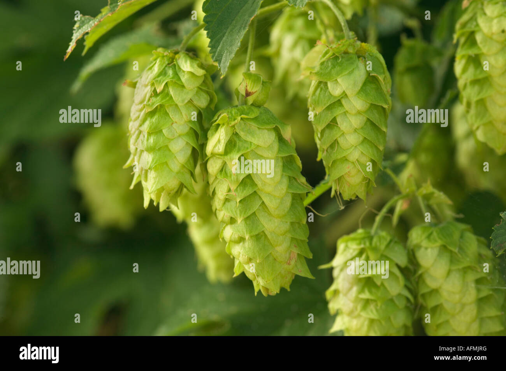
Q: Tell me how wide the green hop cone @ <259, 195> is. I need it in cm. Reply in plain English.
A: Just about 2.3 cm.
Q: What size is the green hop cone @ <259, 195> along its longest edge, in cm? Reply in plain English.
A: It comes to about 4.4 cm.
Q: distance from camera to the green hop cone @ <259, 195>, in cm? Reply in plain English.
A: About 19.2 cm.
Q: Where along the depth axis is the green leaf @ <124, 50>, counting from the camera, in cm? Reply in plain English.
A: 25.0 cm or so.
